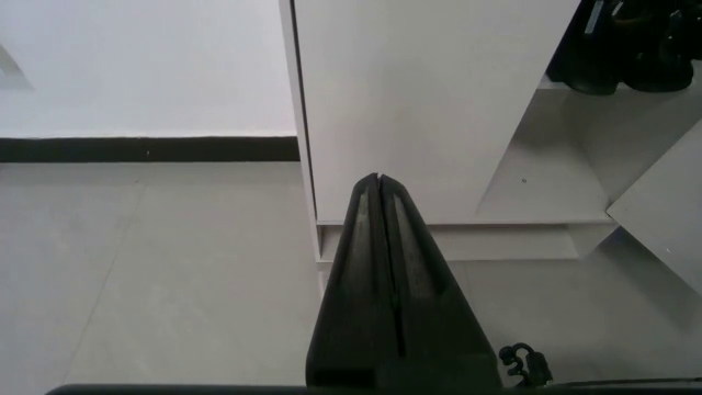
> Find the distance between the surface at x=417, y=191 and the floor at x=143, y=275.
It's about 41.1 cm.
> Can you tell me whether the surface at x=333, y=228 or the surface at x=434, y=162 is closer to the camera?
the surface at x=434, y=162
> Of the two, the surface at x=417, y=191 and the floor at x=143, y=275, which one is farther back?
It would be the floor at x=143, y=275.
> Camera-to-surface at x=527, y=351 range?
About 46.1 cm.
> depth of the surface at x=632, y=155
41.2 cm, roughly.
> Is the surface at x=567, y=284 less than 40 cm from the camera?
no
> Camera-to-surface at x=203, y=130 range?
58.9 cm or so.
